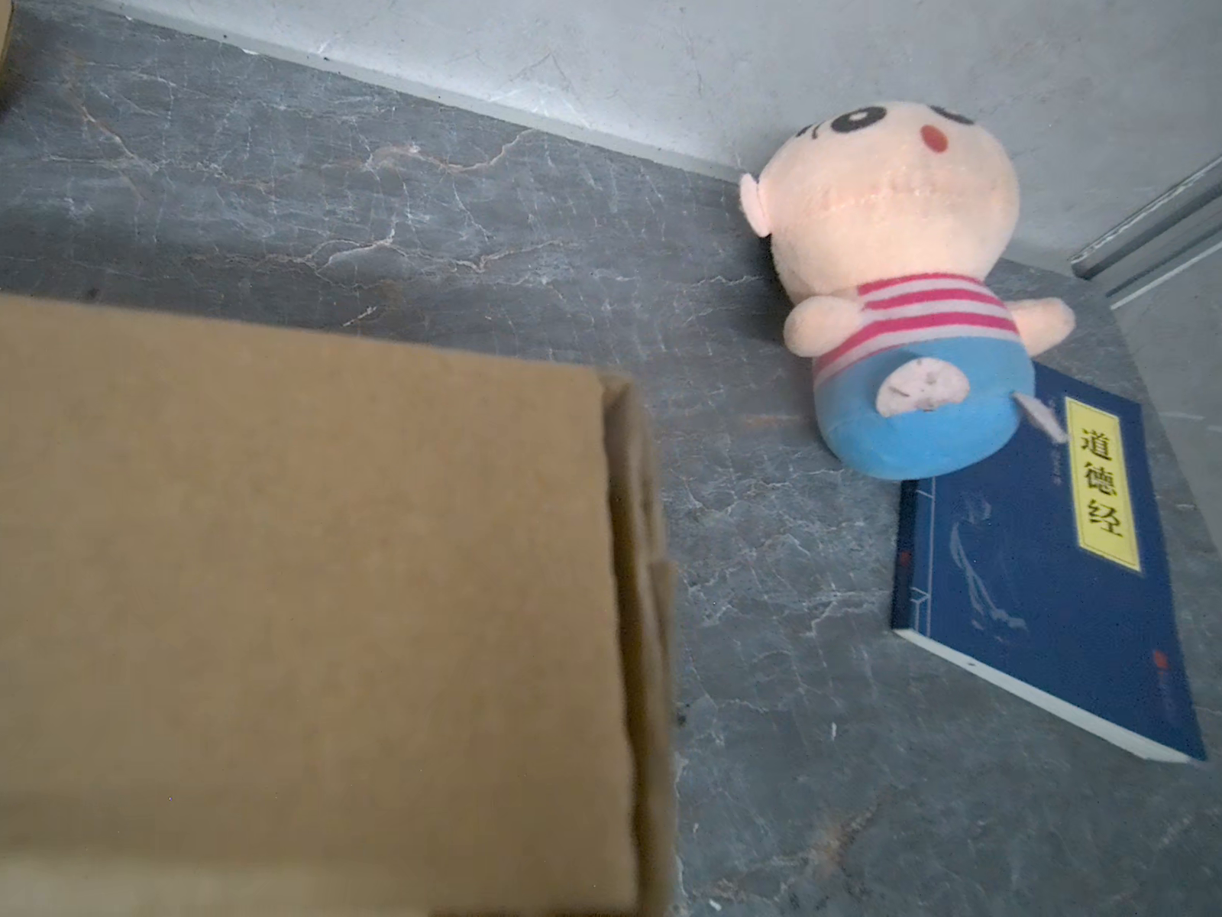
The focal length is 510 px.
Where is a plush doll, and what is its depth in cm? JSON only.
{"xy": [884, 202], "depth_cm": 21.9}
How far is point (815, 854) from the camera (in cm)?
19.1
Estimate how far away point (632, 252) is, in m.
0.289
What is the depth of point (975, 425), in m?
0.209
